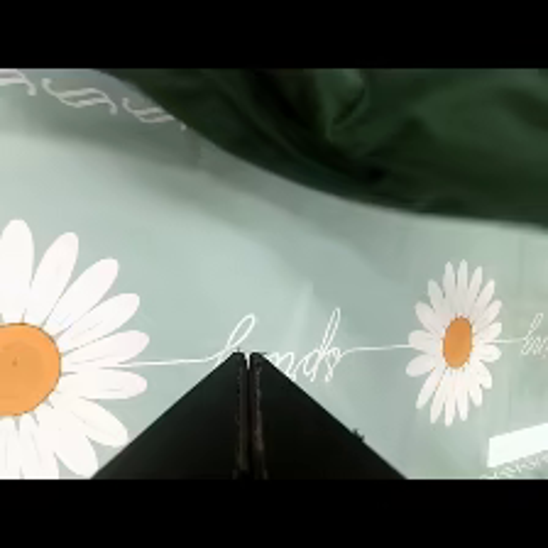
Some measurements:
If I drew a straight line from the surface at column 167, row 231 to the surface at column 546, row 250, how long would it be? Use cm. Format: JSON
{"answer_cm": 37.0}
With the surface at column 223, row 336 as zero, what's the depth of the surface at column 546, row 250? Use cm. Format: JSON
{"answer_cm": 20.6}
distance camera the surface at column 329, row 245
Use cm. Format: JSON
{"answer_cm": 34.0}
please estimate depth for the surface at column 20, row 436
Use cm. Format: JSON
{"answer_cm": 23.7}
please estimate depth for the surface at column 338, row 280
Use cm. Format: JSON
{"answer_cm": 34.6}
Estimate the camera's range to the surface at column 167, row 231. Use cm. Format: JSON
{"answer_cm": 27.4}
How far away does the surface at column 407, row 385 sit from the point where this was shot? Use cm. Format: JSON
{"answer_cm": 39.4}
